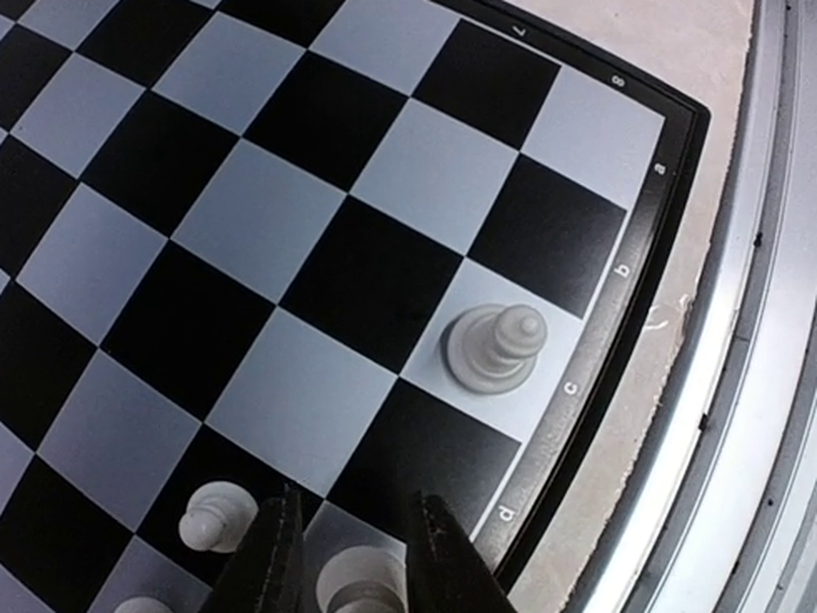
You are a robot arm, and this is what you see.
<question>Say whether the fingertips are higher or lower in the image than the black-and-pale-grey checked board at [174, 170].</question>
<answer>lower</answer>
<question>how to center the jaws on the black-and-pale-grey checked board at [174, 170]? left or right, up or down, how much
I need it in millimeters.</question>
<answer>44 mm to the left, 37 mm up</answer>
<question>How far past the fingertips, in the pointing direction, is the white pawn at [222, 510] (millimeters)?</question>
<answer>roughly 10 mm</answer>
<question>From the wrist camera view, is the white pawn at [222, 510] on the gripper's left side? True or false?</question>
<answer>true</answer>
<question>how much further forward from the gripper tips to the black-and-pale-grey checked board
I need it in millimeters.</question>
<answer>roughly 75 mm</answer>
